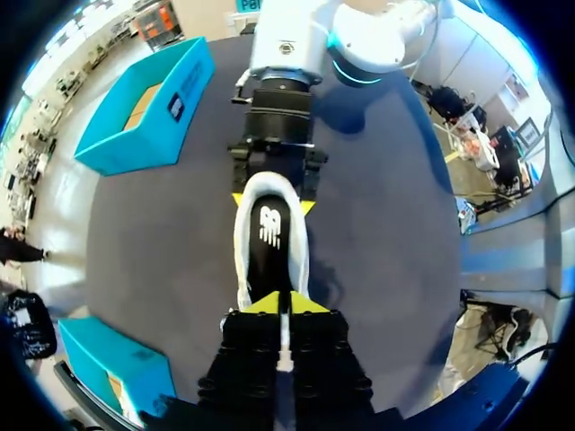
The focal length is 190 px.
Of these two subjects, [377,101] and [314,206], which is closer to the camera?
[314,206]

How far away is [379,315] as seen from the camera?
0.277m

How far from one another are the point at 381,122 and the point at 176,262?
529 mm

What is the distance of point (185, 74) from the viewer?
29.0 centimetres

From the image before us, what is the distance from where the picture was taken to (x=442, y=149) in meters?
0.352

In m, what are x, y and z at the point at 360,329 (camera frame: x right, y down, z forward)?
(0.130, 0.189, 0.273)

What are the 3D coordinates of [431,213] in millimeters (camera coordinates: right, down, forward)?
(308, -15, 315)

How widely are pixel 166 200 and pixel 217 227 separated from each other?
0.134 metres

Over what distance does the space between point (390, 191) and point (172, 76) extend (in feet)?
1.631

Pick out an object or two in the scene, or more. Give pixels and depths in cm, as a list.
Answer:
- black insole (271, 243): 26.8 cm

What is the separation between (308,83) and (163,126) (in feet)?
0.902

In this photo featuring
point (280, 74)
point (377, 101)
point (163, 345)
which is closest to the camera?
point (280, 74)

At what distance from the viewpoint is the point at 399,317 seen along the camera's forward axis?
27.4 centimetres

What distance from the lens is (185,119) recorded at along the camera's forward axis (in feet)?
1.134

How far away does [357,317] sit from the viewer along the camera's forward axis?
27.8cm

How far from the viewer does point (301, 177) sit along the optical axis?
13.16 inches

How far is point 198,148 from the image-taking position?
0.353 metres

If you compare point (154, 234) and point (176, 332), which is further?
point (154, 234)
